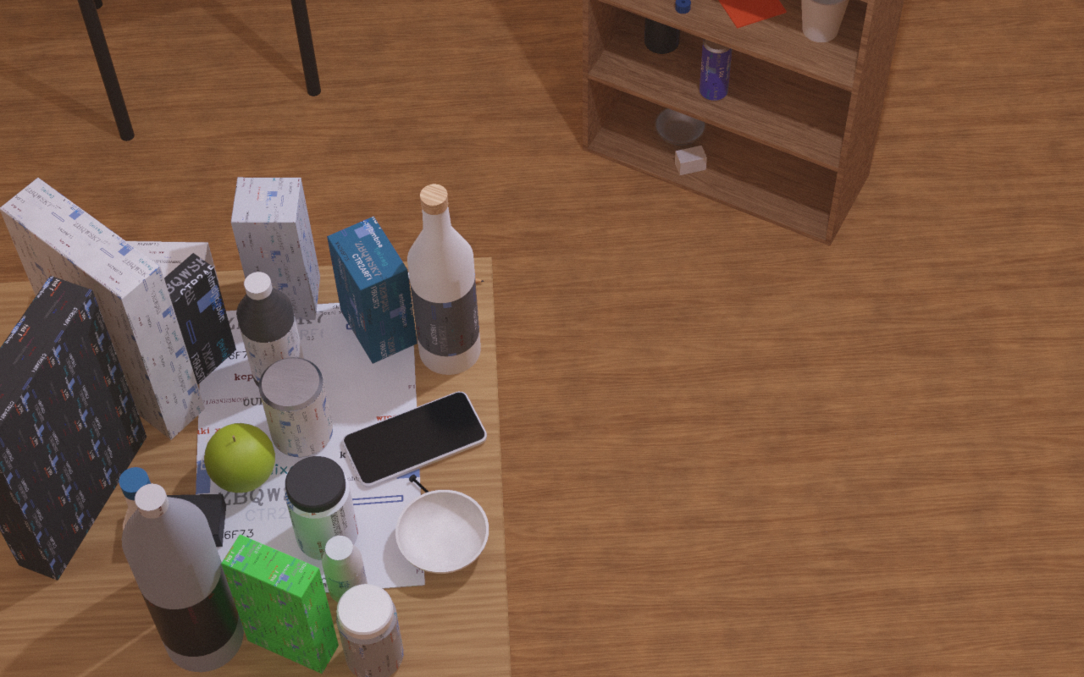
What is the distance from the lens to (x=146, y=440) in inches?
86.60

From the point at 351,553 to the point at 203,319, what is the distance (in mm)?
362

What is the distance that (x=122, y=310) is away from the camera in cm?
198.5

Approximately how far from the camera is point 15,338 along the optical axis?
6.301 feet

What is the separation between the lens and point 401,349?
226.1 centimetres

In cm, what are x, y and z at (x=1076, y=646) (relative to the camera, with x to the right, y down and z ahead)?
(86.8, 50.1, 298.9)

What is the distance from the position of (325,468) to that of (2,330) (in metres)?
0.534

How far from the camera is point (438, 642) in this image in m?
2.043

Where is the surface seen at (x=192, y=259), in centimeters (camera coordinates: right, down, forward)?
(-40.5, -9.2, 213.5)

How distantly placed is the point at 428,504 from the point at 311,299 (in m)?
0.314

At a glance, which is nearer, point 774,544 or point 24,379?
point 24,379

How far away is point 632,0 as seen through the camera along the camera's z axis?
10.612ft

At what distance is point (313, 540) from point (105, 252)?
1.283 feet

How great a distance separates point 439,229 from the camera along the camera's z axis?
2.047 metres

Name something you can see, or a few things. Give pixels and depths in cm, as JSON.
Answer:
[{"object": "jar", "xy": [369, 631], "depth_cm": 192.3}, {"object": "bowl", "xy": [442, 531], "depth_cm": 211.5}]

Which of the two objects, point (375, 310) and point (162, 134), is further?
point (162, 134)

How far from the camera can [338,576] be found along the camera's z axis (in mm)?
2016

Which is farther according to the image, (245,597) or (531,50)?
(531,50)
